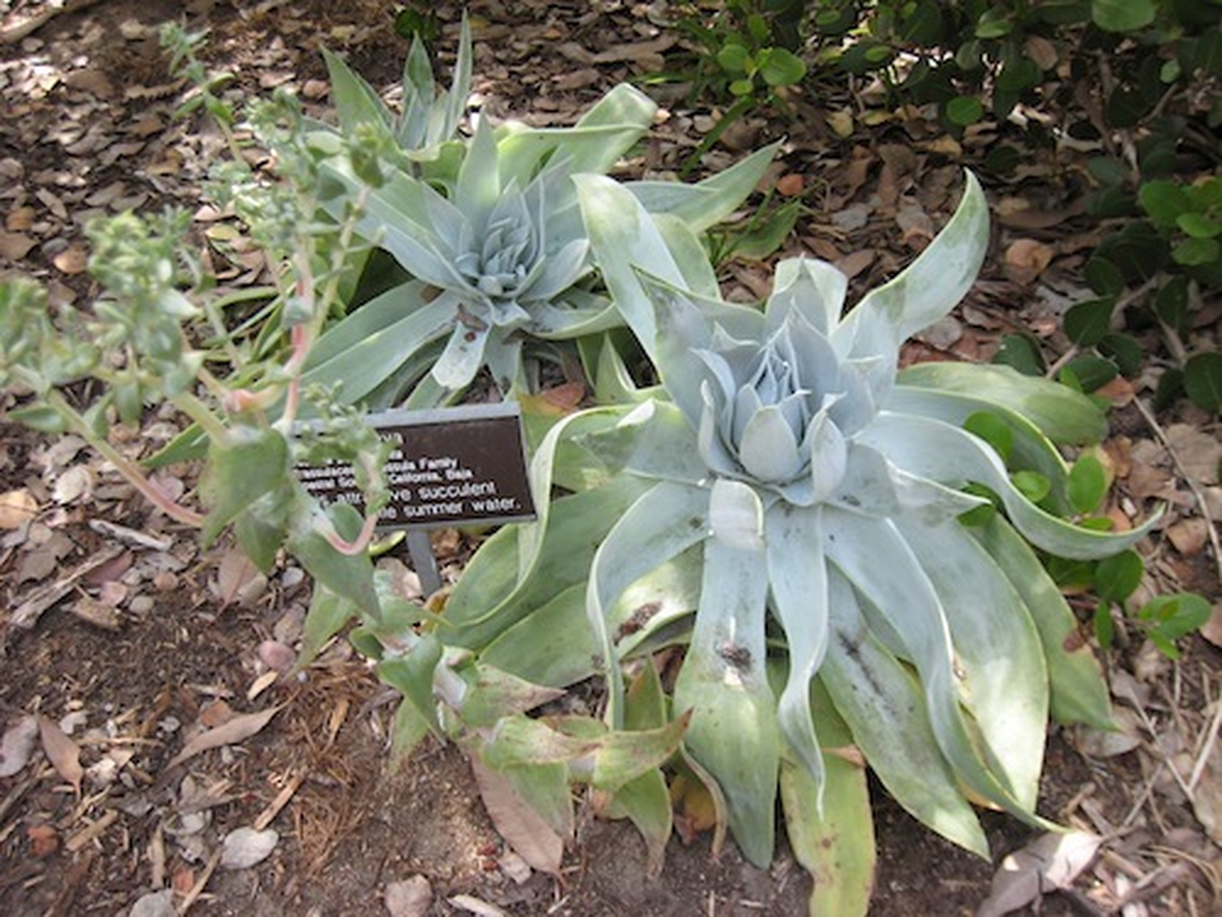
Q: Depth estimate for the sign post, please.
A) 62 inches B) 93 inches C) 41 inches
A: C
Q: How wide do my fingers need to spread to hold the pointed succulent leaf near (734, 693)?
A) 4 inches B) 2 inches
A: B
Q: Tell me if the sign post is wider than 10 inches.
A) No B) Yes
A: A
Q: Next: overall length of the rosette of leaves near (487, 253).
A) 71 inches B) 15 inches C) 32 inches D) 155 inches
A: B
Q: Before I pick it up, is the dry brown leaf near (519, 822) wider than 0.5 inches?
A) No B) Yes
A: B
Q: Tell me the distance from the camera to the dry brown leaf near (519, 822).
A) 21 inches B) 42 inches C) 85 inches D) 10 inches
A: B
